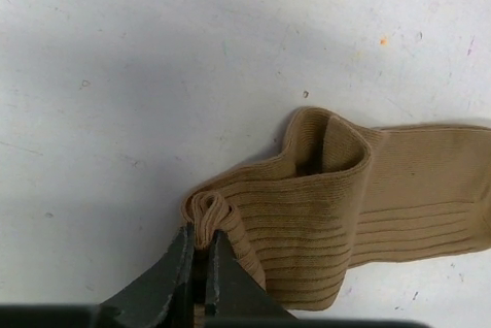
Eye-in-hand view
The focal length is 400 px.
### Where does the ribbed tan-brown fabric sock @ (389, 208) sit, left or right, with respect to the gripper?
right

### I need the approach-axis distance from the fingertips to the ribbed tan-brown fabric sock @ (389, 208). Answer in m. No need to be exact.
0.05 metres

